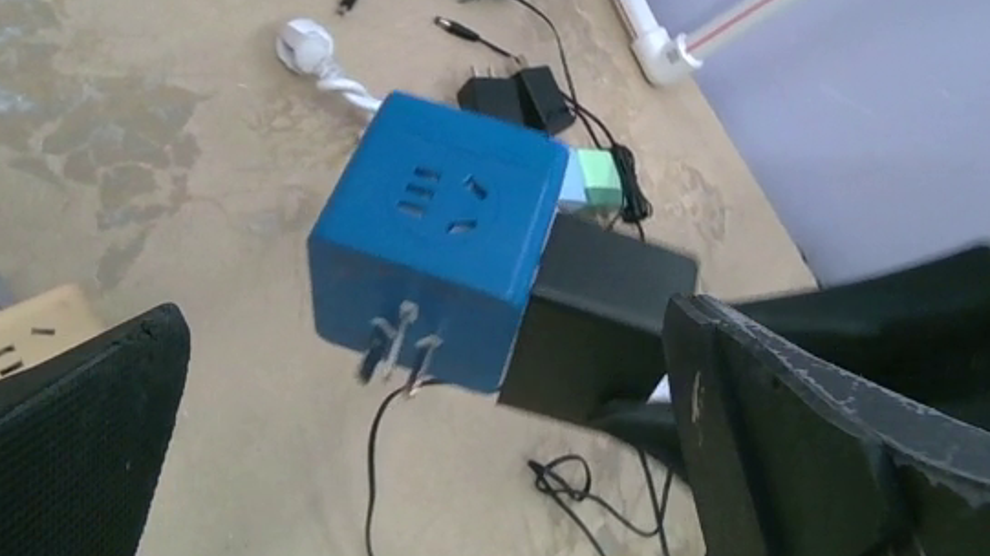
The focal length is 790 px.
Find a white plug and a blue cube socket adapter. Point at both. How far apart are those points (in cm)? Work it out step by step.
White plug: pixel (308, 50), depth ≈ 43.7 cm
Blue cube socket adapter: pixel (430, 229), depth ≈ 20.6 cm
Offset across the image ≈ 11.8 cm
Depth offset = 43.7 − 20.6 = 23.1 cm
Distance = √(offset across the image² + depth offset²) = √(11.8² + 23.1²) = 25.9 cm
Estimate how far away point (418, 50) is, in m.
0.539
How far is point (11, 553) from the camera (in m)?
0.085
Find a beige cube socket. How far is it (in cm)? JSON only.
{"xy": [37, 328], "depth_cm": 27.8}
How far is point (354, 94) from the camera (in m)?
0.438
